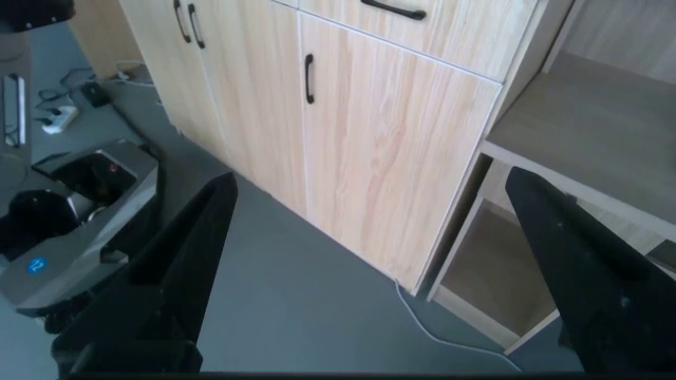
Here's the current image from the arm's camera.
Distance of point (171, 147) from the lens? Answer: 150.1 cm
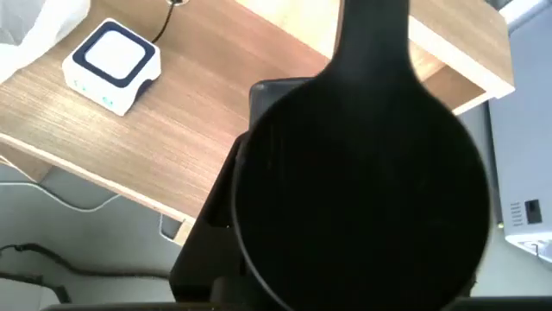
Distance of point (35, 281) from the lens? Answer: 83.1 cm
